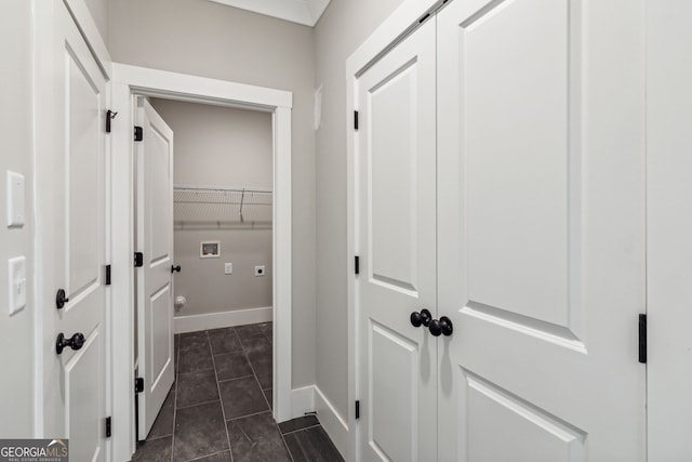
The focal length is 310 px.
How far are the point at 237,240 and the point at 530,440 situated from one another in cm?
352

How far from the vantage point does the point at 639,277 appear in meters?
0.58

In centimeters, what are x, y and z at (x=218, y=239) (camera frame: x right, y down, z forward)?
(-152, 10, 368)

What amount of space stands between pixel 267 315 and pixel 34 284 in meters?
3.21

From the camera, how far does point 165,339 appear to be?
2.25 m

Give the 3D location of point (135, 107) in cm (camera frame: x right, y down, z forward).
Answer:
(-120, -70, 175)

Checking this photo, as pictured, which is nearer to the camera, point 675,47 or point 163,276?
point 675,47

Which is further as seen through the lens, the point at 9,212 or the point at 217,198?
the point at 217,198

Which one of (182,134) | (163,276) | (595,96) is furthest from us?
(182,134)

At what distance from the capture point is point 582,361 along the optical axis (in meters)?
0.67

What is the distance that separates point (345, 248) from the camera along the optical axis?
5.58 ft

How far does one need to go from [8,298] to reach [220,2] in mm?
1937

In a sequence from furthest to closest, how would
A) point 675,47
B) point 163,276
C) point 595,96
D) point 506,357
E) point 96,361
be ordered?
1. point 163,276
2. point 96,361
3. point 506,357
4. point 595,96
5. point 675,47

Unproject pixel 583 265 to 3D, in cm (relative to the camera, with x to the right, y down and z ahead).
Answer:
(52, 8, 67)

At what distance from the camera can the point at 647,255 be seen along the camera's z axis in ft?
1.87

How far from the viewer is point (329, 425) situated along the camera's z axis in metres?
1.87

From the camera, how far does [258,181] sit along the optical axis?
3846 mm

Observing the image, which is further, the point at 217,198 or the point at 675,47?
the point at 217,198

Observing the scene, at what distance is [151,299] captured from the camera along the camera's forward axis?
193 centimetres

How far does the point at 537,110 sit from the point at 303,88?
1687 mm

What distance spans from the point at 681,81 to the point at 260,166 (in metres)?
3.75

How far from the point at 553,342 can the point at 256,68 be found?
6.87 ft

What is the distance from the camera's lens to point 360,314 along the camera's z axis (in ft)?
5.07
